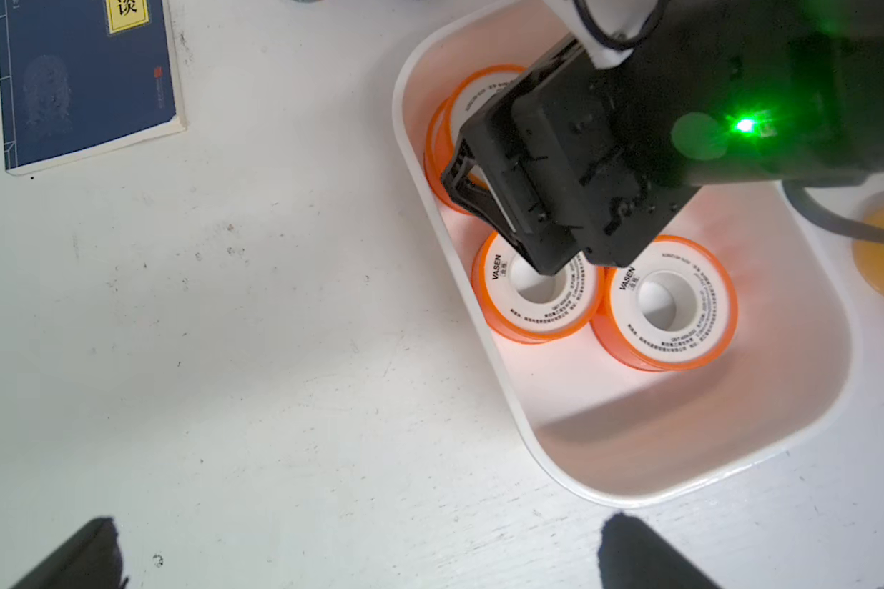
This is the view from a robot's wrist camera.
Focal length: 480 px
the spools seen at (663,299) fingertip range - 257 mm
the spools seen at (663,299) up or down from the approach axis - down
